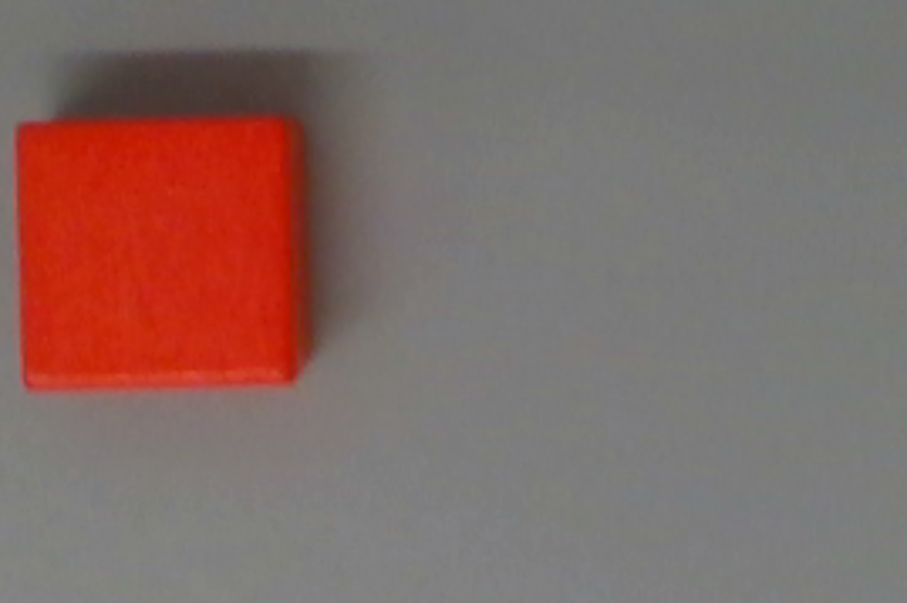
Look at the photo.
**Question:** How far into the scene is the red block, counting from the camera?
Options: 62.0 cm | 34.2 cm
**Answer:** 34.2 cm

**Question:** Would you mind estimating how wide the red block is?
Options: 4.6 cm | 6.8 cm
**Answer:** 4.6 cm

